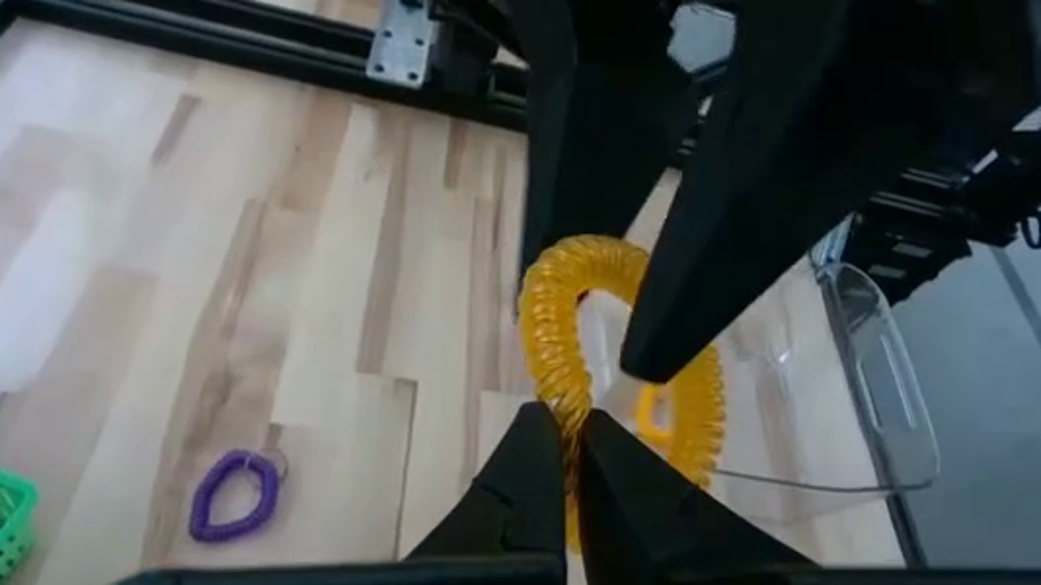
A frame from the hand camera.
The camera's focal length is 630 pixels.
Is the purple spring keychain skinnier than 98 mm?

yes

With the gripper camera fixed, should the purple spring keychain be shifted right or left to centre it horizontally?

right

